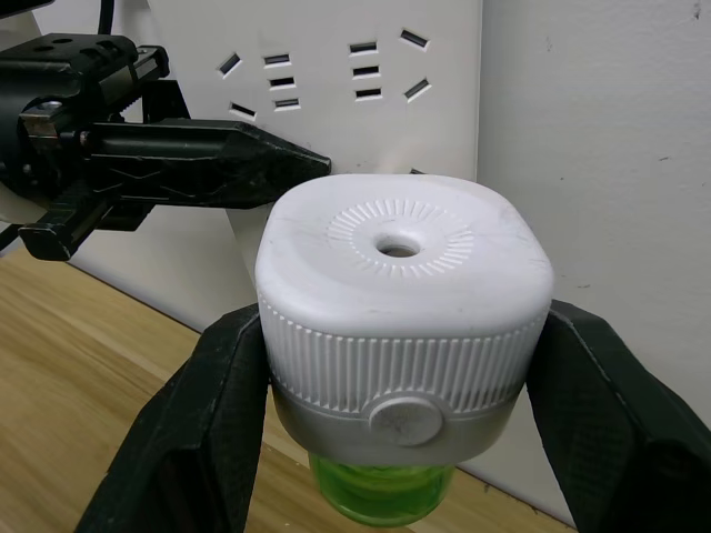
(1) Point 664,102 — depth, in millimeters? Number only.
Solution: 132
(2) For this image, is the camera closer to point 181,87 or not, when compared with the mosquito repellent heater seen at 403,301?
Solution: nope
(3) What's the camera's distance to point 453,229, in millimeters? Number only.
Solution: 92
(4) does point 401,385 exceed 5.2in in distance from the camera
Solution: nope
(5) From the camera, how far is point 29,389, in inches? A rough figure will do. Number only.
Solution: 15
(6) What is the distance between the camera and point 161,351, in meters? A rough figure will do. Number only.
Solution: 0.41
